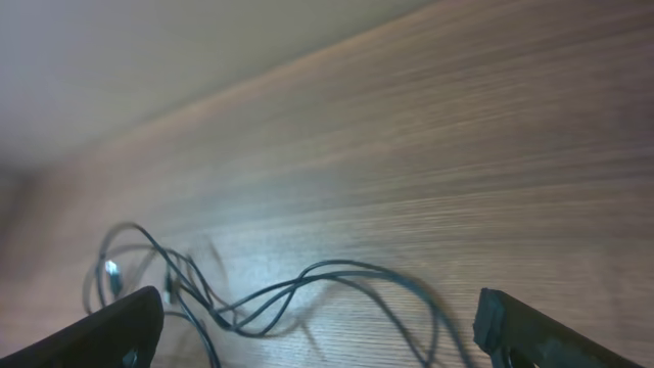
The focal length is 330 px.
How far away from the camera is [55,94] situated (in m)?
0.565

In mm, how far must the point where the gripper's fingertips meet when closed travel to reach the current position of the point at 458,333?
178

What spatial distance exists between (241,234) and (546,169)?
0.970 ft

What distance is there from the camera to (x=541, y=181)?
0.794 ft

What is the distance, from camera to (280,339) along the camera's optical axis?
295mm

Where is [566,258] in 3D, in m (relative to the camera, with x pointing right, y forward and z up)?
(0.160, 0.216, -0.049)

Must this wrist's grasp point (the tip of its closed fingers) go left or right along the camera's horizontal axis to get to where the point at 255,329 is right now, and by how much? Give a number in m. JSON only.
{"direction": "left", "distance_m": 0.064}

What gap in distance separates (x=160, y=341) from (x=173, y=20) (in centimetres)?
39.2

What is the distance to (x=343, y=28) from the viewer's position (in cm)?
42.1

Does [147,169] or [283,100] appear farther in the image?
[147,169]

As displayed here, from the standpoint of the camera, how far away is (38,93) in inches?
22.20

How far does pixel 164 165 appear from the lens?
0.521 meters

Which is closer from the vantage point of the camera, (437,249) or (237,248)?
(437,249)

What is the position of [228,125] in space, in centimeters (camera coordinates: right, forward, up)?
(-13.6, 47.4, 8.3)

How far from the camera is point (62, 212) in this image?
0.642 meters

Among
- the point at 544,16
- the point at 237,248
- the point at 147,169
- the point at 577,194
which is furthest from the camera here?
the point at 147,169

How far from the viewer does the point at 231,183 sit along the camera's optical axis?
0.418 m

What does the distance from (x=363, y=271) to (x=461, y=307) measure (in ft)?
0.267

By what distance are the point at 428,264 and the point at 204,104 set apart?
0.431 metres

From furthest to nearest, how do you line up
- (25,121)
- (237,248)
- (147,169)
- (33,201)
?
(33,201), (25,121), (147,169), (237,248)

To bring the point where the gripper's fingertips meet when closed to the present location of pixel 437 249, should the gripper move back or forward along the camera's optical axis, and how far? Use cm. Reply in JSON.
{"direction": "forward", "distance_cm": 16.4}

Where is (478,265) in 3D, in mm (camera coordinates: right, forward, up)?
(113, 240, -60)

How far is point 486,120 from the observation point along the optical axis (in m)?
0.282

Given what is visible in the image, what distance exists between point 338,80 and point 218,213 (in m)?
0.218

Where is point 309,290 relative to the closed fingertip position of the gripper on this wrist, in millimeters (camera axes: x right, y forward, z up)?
(-13, 207, -63)

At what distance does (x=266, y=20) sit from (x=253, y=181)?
206 millimetres

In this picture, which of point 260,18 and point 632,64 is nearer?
point 632,64
